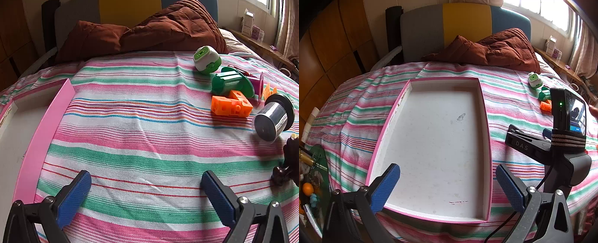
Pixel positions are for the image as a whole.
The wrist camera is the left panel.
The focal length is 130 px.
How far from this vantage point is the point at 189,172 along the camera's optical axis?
10.9cm

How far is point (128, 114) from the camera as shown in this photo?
0.16m

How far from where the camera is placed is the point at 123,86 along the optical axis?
0.20 metres

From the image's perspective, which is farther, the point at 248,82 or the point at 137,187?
the point at 248,82

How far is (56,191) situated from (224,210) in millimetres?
142

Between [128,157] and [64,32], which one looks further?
[64,32]

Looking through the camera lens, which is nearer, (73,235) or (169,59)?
(73,235)

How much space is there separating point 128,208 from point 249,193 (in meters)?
0.12

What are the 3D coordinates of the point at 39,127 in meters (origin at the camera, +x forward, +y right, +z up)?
(0.106, -0.117, -0.004)

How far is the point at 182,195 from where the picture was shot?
0.314 ft

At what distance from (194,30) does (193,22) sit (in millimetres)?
45

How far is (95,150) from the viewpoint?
124mm

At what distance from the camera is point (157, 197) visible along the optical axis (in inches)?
3.75

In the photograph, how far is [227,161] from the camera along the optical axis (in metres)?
0.12

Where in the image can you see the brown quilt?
(160, 28)

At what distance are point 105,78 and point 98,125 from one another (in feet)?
0.35

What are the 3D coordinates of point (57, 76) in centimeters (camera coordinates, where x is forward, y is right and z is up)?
(25.6, -22.2, 11.4)

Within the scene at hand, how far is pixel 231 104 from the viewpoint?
0.469ft
